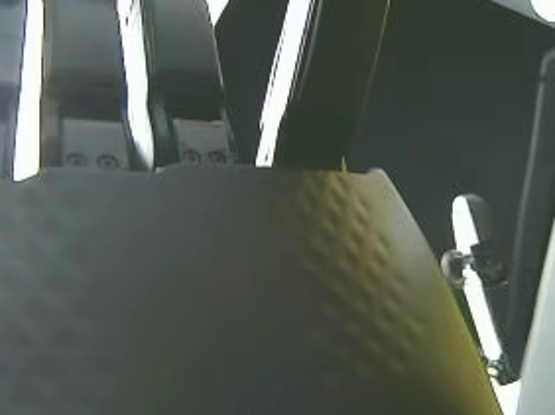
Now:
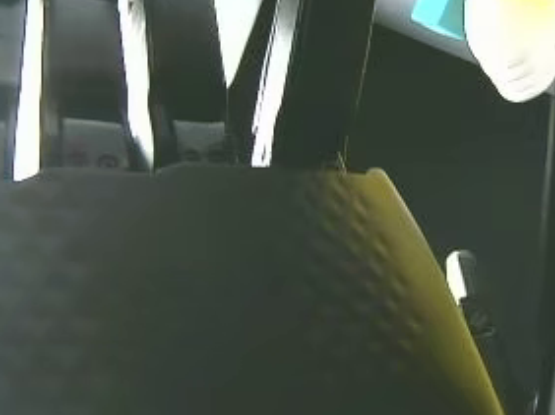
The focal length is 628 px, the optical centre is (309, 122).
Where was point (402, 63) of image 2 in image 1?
out of view
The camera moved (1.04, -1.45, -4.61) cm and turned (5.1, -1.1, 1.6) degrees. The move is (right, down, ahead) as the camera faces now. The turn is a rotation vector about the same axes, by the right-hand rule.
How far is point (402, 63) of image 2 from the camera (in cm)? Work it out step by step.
Match in image 1: out of view, so can't triangulate
Estimated depth ≈ 72.6 cm
